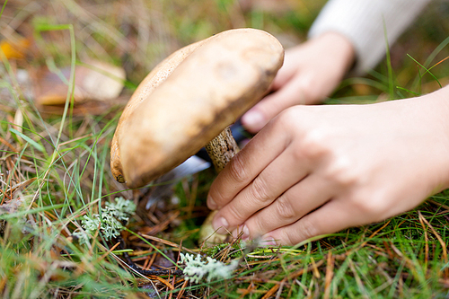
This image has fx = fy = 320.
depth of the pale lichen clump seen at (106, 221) 21.5 cm
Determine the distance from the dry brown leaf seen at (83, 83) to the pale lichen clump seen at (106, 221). 17.0 cm
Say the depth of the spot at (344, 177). 16.9 cm
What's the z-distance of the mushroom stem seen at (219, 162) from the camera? 23.6 cm
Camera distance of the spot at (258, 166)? 20.2 cm
